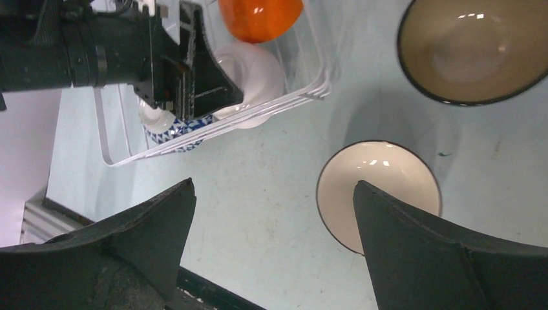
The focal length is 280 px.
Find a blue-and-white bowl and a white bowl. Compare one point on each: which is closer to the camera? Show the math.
Blue-and-white bowl: pixel (164, 126), depth: about 36.8 cm
White bowl: pixel (252, 67), depth: about 31.9 cm
Depths: 31.9 < 36.8
Answer: white bowl
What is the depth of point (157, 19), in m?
0.22
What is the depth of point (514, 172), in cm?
26.8
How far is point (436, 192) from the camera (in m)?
0.24
